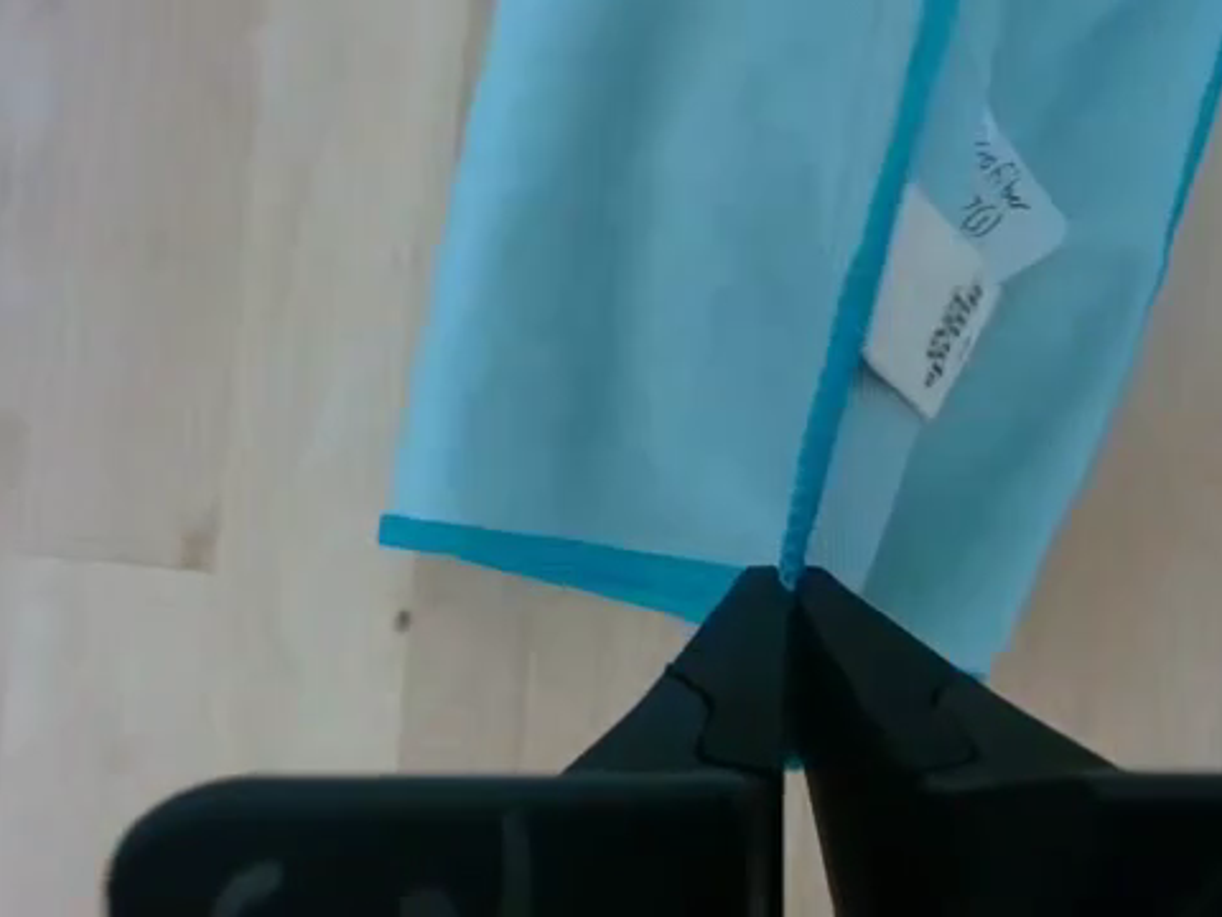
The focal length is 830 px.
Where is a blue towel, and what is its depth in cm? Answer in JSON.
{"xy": [663, 441], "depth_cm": 18.0}
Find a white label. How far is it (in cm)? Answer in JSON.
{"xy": [1014, 220], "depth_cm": 17.5}
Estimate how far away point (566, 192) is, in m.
0.177
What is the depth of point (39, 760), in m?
0.192
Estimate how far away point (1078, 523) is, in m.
0.185
